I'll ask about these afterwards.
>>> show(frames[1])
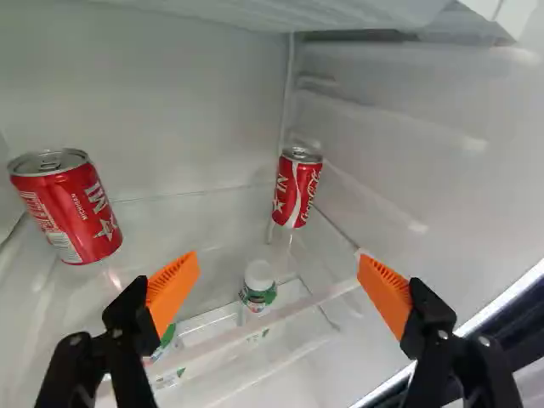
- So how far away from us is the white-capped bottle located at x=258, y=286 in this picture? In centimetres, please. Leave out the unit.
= 25.6
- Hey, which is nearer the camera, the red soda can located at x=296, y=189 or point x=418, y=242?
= point x=418, y=242
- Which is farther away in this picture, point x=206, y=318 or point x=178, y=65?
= point x=206, y=318
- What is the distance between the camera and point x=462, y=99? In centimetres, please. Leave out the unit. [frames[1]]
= 15.6
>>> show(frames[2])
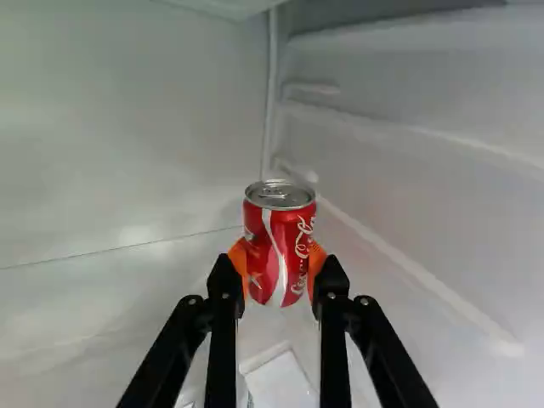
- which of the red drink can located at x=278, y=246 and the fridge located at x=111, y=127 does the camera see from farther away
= fridge
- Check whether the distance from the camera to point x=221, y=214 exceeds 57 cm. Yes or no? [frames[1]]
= no
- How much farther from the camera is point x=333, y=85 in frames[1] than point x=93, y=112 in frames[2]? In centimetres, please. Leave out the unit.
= 9.1
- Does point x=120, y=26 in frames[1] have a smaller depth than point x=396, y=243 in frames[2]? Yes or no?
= no
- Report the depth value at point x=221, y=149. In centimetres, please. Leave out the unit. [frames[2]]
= 24.0
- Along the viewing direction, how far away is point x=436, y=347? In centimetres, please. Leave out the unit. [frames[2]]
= 13.8
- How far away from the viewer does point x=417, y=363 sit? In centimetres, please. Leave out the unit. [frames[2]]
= 15.1
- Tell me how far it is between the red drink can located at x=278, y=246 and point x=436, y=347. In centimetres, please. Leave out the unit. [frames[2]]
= 13.0
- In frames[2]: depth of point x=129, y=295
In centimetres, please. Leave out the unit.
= 26.4
